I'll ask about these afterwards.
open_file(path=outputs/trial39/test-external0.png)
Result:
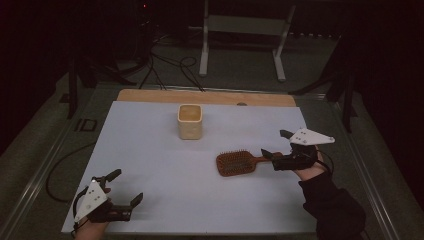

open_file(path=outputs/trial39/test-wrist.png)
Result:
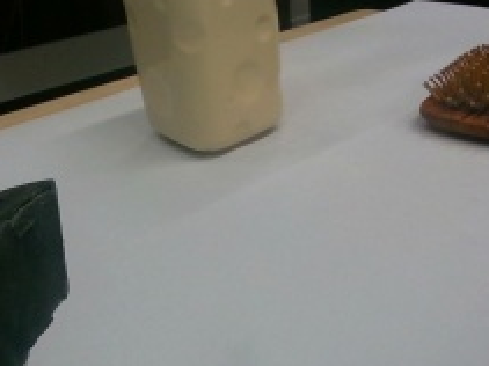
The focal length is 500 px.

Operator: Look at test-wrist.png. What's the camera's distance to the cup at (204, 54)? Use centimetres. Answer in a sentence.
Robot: The picture puts the cup at (204, 54) at a depth of 31.2 cm.
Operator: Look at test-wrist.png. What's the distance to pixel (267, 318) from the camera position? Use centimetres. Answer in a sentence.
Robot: Pixel (267, 318) appears at a camera distance of 21.5 cm.
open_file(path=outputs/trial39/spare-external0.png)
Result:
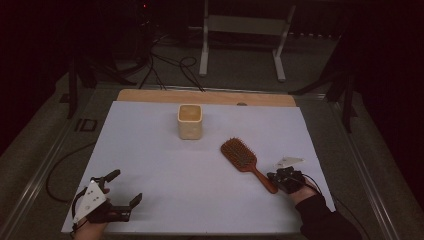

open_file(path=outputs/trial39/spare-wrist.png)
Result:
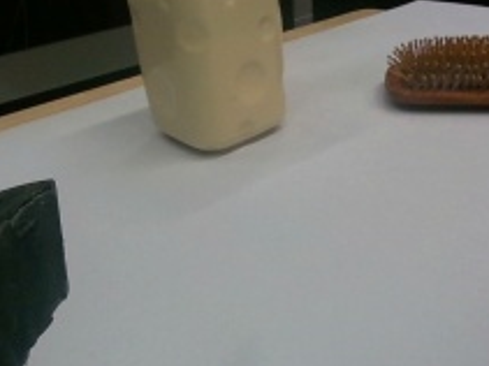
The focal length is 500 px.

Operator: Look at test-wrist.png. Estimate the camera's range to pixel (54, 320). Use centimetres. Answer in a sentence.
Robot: The estimated depth of pixel (54, 320) from the camera is 22.3 cm.
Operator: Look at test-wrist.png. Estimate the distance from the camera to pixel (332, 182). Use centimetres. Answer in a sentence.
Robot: The camera sees pixel (332, 182) at a depth of 30.8 cm.
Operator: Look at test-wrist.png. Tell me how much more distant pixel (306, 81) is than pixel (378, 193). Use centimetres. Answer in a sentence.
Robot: Behind pixel (378, 193), at a greater camera distance, sits pixel (306, 81), by 17.6 cm.
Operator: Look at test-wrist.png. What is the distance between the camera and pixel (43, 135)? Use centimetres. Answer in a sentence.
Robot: Along the camera's viewing axis, pixel (43, 135) is 41.6 cm out.
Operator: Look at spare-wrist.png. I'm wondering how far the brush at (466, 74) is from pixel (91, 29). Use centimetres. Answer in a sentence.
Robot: The distance of pixel (91, 29) from the brush at (466, 74) is about 169.1 cm.
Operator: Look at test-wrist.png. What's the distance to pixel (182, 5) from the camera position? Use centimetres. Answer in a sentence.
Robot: The depth of pixel (182, 5) is 29.7 cm.
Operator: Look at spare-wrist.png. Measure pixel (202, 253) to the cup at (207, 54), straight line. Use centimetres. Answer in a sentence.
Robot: The distance of pixel (202, 253) from the cup at (207, 54) is about 12.8 cm.
